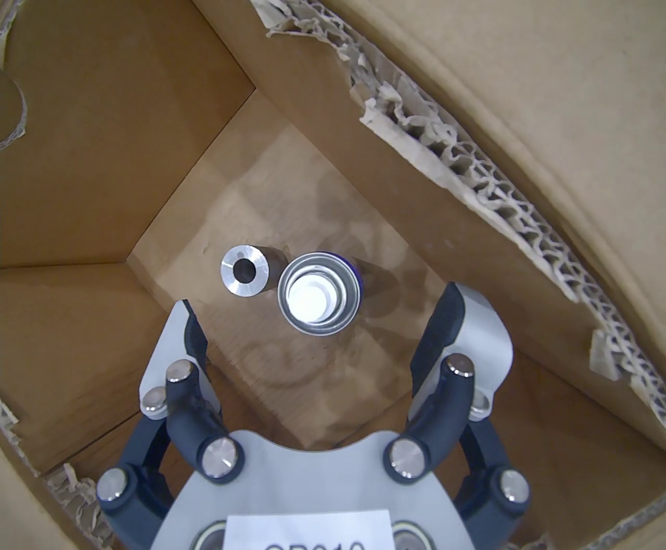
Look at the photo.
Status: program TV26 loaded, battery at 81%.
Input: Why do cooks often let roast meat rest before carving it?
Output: Resting helps the meat keep more of its juices when it is cut.
Input: Please compute the straight-line distance between the point at column 108, row 389 and the short metal cylinder at column 246, row 271. Answer in a sentence.
Output: The Euclidean distance from the point at column 108, row 389 to the short metal cylinder at column 246, row 271 measures 12.5 cm.
Input: Of the point at column 210, row 263 and the point at column 108, row 389, which one is farther from the camera? Answer in a sentence.
Output: Comparing the point at column 108, row 389 with the point at column 210, row 263, the object at greater depth is the point at column 210, row 263.
Input: How much distance separates the camera from the short metal cylinder at column 246, row 271? Answer in a sentence.
Output: From where the picture was taken, the short metal cylinder at column 246, row 271 is about 19.2 cm away.
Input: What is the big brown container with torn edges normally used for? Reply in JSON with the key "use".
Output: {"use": "packing, storing or shipping things"}
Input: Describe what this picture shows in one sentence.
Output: An open two-fingered gripper reaches into a torn cardboard box, where a round can with a white top and a steel cylinder with a hole in it stand on the bottom.
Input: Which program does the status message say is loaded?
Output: Program TV26
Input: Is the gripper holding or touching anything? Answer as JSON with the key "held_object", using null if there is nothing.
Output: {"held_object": null}
